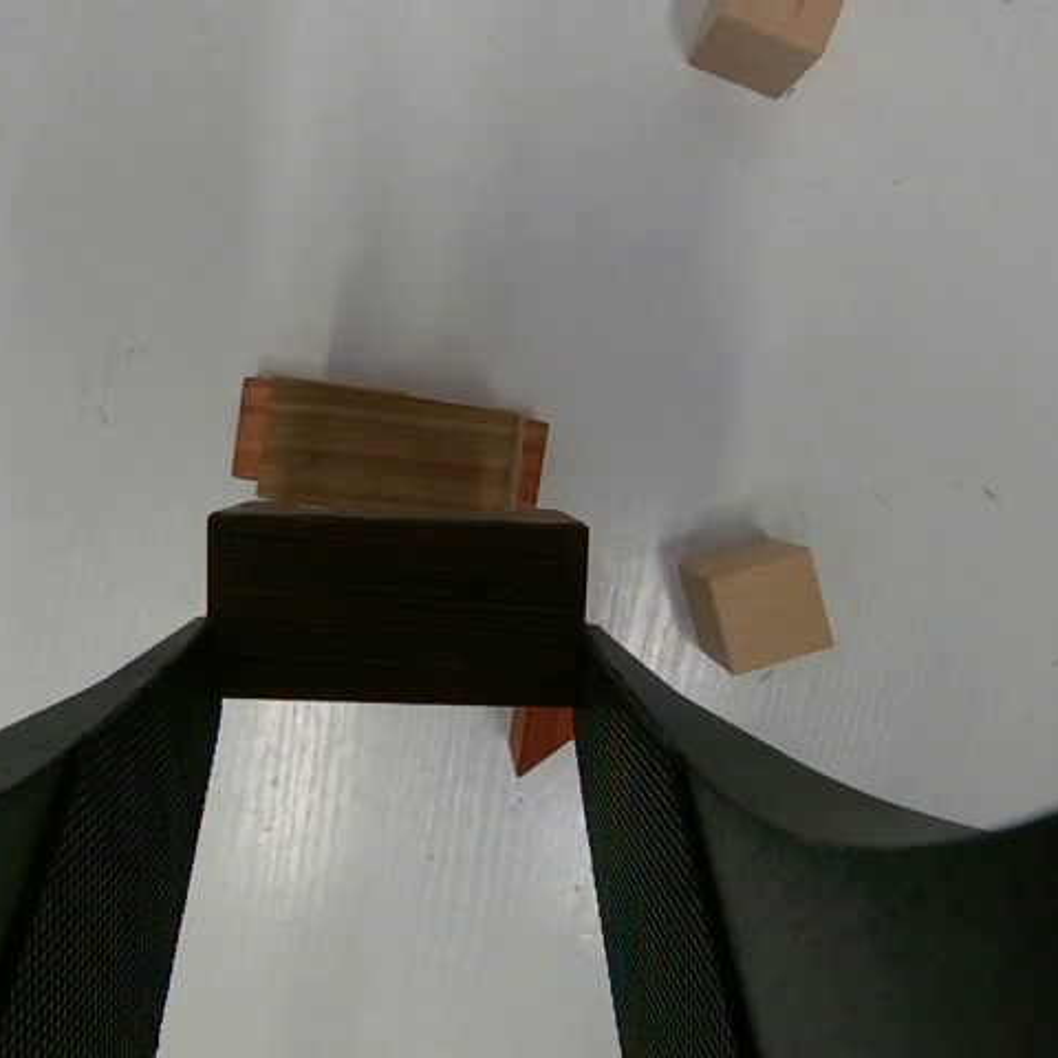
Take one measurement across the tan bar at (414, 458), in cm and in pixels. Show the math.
Real size: about 6.1 cm
Edge pixels: (267, 436), (517, 475)
Apparent size = sqrt((517 - 267)^2 + (475 - 436)^2) = 253 px
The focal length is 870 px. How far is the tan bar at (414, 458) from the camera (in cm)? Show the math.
Distance = focal length * real size / apparent size = 870 * 6.1 / 253 = 21.0 cm
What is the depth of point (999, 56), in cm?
25.1
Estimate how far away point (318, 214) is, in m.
0.256
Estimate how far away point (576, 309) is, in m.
0.259
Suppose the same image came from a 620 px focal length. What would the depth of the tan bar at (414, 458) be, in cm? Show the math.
Distance = focal length * real size / apparent size = 620 * 6.1 / 253 = 14.9 cm
